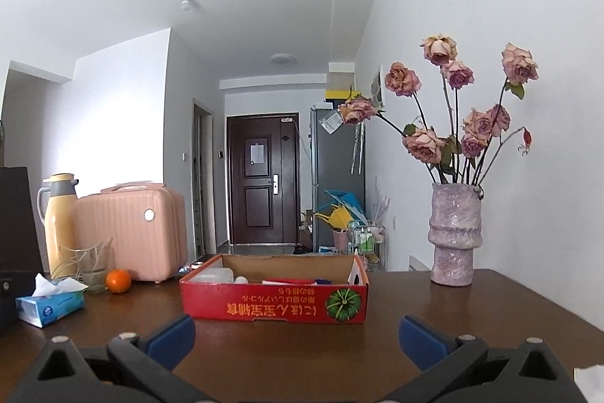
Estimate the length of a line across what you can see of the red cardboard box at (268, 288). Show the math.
Actual size ~ 32.2 cm
Opposite edges: (180, 288), (367, 289)
Size in the image = sqrt((367 - 180)**2 + (289 - 288)**2) = 187 px
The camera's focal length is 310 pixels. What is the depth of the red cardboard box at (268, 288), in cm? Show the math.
Distance from the camera = focal length * actual size / size in the image = 310 * 32.2 / 187 = 53.4 cm
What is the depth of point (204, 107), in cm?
380.5
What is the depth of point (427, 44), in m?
0.50
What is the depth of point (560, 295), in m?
0.50
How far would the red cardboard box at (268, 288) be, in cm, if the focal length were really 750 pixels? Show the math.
Distance from the camera = focal length * actual size / size in the image = 750 * 32.2 / 187 = 129.1 cm
